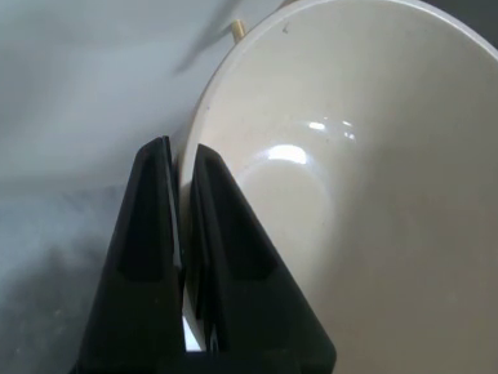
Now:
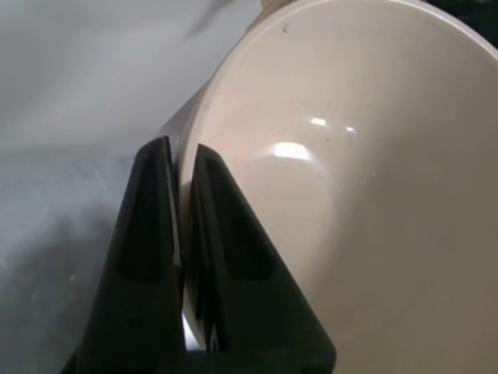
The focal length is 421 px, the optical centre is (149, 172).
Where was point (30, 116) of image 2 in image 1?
[27, 146]
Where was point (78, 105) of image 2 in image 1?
[72, 135]
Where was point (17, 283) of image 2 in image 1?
[7, 313]
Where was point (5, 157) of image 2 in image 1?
[0, 187]
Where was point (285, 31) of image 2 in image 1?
moved
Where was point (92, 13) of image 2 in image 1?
[89, 52]
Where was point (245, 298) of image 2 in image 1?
on the gripper
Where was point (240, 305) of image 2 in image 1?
on the gripper
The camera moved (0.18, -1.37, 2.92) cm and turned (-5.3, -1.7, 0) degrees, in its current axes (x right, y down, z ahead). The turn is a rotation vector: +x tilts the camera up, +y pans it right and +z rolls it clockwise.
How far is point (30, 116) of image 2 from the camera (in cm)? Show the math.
Same point in image 1: (27, 146)
Lens distortion: small
With the camera's turn undone = (27, 146) rotated by (5.3, 1.7, 0) degrees = (39, 107)
Parallax in x = 39 - 30 = 9 px, too small to triangulate
Estimated depth: about 43.3 cm
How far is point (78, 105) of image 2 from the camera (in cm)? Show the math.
Same point in image 1: (72, 135)
Lens distortion: small
With the camera's turn undone = (72, 135) rotated by (5.3, 1.7, 0) degrees = (84, 96)
Parallax in y = 96 - 105 = -9 px, too small to triangulate
Estimated depth: about 42.9 cm
